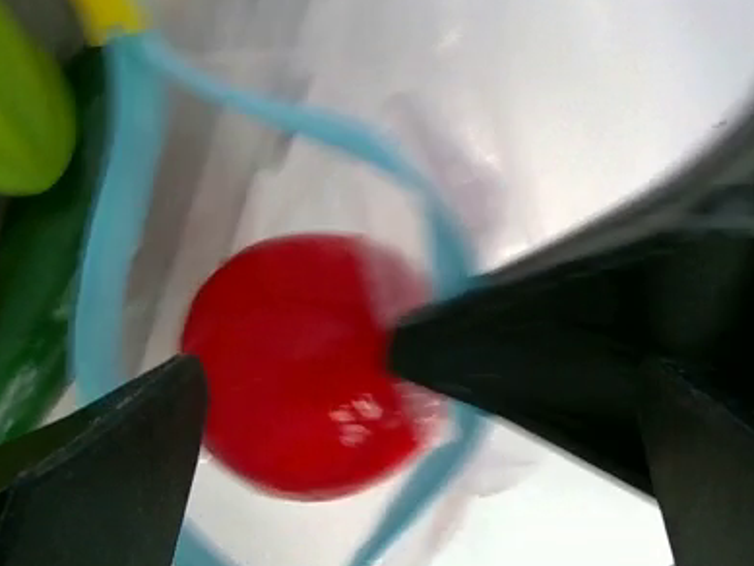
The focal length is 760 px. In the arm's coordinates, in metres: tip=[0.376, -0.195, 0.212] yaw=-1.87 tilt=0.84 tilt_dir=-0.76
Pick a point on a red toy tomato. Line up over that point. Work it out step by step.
Red toy tomato: at (309, 415)
Spot straight below the gripper: (356, 336)
Error right in the picture ≈ -0.012 m
Error up in the picture ≈ -0.018 m
Picture right, in the arm's axes = (cos(yaw), sin(yaw)) = (cos(-1.87), sin(-1.87)) = (-0.295, -0.956)
Picture up, in the arm's axes = (-sin(yaw), cos(yaw)) = (0.956, -0.295)
Move = error right × picture right + error up × picture up = -0.012 × (-0.295, -0.956) + (-0.018) × (0.956, -0.295) = (-0.014, 0.017) m
Goal = tip + move = (0.376, -0.195) + (-0.014, 0.017) = (0.362, -0.178) m
Distance to move = √((-0.014)² + 0.017²) = 0.022 m
Lined up already (within 0.02 m)? 0.022 ≥ 0.02, so no
